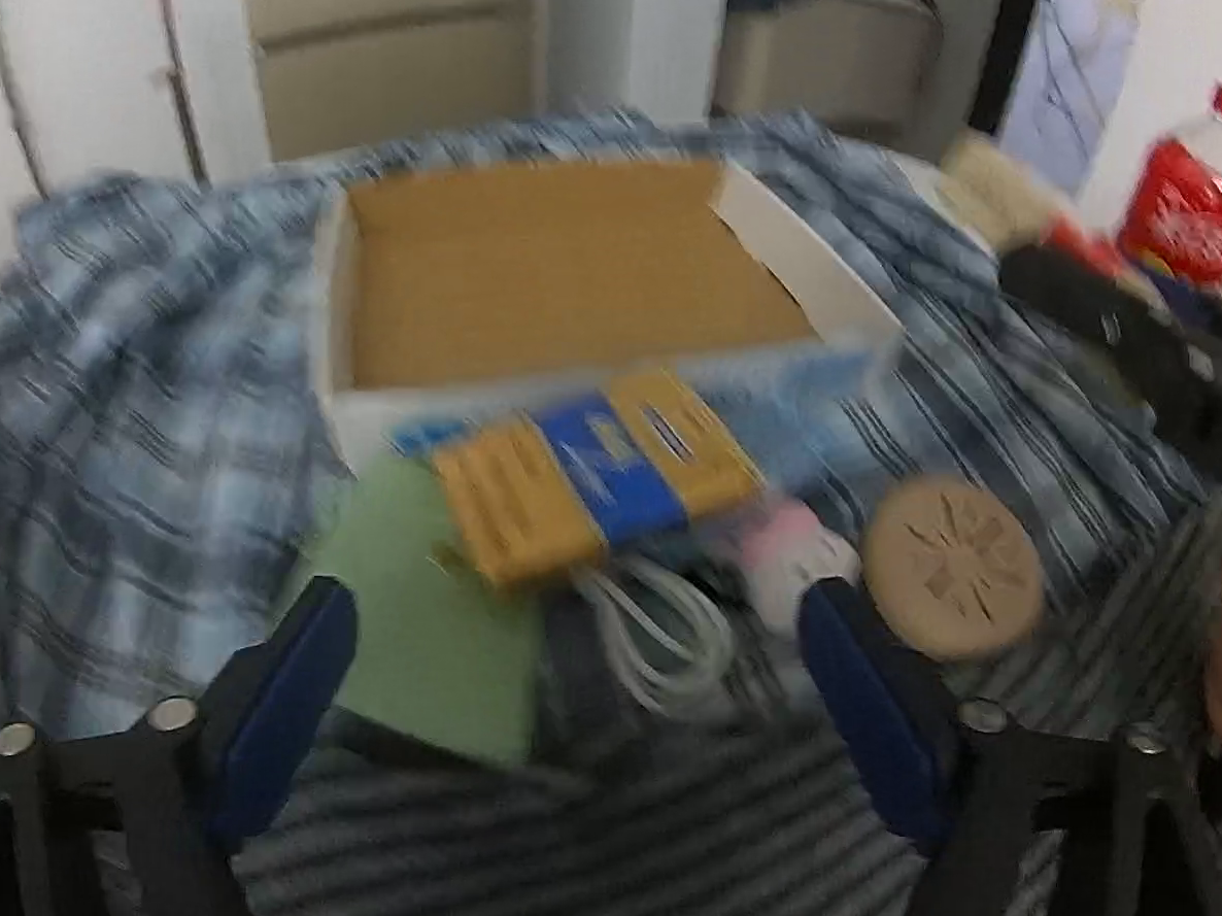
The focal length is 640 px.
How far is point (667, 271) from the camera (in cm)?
34.1
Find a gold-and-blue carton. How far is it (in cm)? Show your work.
Position in the image: (546, 489)
Edge pixels: (456, 525), (725, 425)
Span in the image = sqrt((725 - 456)^2 + (525 - 425)^2) = 287 px
Physical span ≈ 8.9 cm
Distance = focal length * physical span / span in the image = 640 * 8.9 / 287 = 19.8 cm
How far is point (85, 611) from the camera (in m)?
0.174
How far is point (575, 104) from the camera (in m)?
1.539
